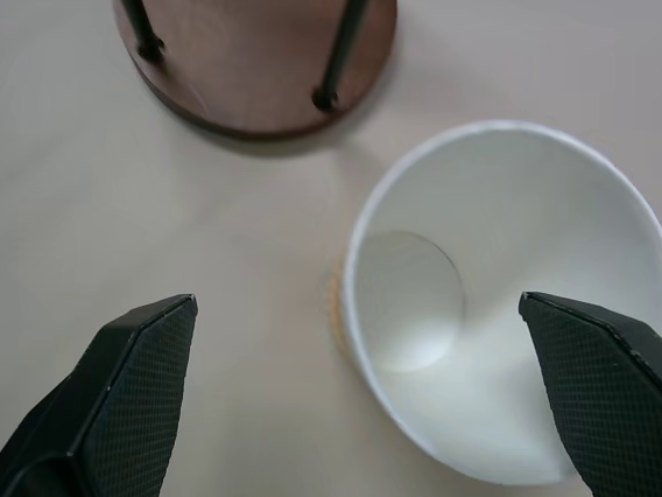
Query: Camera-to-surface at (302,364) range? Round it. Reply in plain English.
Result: The surface at (302,364) lies at roughly 16 cm from the camera.
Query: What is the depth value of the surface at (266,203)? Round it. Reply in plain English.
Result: Along the camera's viewing axis, the surface at (266,203) is 17 cm out.
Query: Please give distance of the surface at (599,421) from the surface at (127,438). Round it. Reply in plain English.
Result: distance from the surface at (599,421) to the surface at (127,438) is roughly 7 cm
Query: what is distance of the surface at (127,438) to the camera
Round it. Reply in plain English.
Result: From the lens, the surface at (127,438) is about 6 cm away.
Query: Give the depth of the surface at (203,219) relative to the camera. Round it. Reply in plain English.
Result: From the look of it, the surface at (203,219) is 17 cm from the camera.
